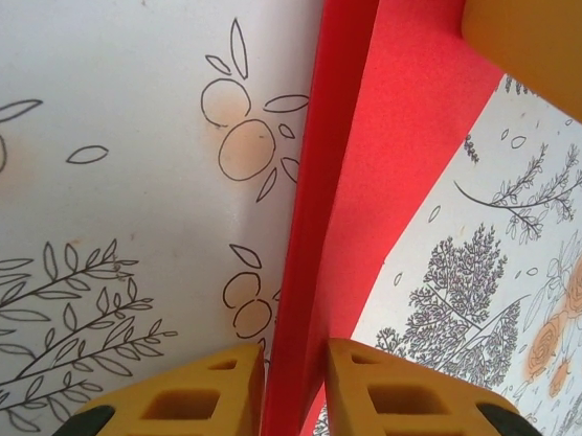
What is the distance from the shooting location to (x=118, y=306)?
0.073 m

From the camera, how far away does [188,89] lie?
0.070m

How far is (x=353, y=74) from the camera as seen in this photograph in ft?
0.268

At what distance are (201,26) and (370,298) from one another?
0.257 ft

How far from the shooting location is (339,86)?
82 mm

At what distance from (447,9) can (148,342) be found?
0.301ft

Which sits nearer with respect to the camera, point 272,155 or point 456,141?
point 272,155

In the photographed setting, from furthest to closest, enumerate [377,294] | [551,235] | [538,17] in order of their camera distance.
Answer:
1. [551,235]
2. [377,294]
3. [538,17]

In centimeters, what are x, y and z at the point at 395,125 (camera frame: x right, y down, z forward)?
(2.4, -2.1, 9.4)

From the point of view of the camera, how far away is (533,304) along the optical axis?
17.3cm

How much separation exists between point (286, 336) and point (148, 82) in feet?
0.195

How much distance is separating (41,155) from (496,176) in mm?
126

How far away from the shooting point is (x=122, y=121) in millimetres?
66

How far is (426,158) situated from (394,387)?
0.059 m

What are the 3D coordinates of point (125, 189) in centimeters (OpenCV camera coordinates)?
(-2.8, -0.5, 6.9)

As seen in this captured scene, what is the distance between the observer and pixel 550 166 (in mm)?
151

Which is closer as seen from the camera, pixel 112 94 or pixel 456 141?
pixel 112 94

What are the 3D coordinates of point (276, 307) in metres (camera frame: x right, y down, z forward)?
(-0.003, 0.020, 0.094)

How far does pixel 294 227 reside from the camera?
8.9cm

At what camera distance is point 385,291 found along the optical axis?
0.115 metres

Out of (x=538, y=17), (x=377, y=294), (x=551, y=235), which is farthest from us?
(x=551, y=235)

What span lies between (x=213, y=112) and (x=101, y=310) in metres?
0.040

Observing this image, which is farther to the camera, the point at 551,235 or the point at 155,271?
the point at 551,235
